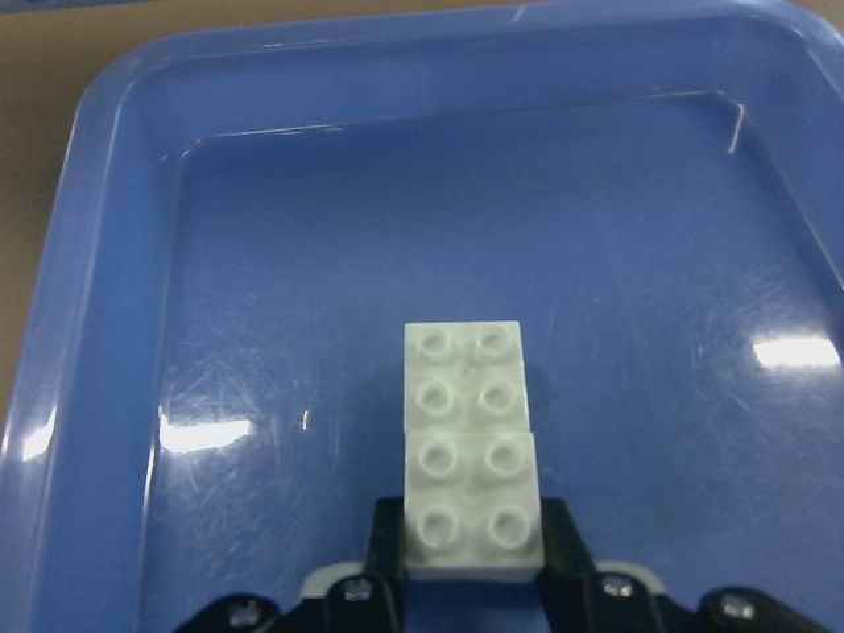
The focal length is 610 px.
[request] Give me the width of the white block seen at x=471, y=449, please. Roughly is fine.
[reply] Approx. 31 millimetres.
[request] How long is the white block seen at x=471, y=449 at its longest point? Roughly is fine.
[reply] Approx. 65 millimetres.
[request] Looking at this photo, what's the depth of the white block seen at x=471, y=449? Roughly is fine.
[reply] Approx. 150 millimetres.
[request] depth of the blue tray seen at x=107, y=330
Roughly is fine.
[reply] Approx. 171 millimetres.
